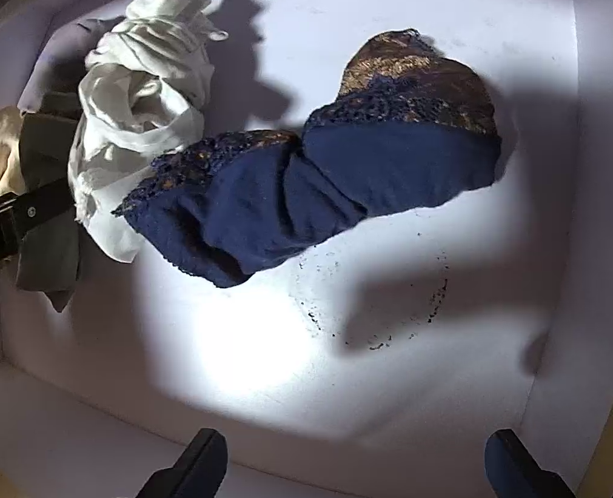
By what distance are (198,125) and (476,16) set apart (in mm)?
162

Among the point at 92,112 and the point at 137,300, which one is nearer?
the point at 92,112

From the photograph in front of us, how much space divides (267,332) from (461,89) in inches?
6.22

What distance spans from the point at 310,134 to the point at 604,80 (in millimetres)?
144

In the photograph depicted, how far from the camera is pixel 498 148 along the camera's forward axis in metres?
0.148

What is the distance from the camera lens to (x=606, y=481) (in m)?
0.085

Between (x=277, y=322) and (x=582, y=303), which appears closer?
(x=582, y=303)

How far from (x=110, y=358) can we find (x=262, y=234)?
0.171m

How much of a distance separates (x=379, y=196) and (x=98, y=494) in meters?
0.227

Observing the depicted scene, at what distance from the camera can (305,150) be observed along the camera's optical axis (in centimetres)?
15.5

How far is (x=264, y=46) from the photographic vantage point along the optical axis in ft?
0.658

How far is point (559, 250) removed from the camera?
161 mm

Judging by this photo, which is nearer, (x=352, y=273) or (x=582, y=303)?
(x=582, y=303)

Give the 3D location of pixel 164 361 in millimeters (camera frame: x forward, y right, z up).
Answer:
(226, -94, -69)

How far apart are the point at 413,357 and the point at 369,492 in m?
0.091

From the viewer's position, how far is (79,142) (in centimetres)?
17.0

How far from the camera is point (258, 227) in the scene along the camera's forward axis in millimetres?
158

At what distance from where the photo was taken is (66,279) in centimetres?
22.0

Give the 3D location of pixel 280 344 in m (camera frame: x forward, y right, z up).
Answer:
(0.202, -0.015, -0.052)

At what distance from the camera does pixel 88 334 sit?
0.247 m

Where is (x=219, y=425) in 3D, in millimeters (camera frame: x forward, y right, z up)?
(215, -58, -109)
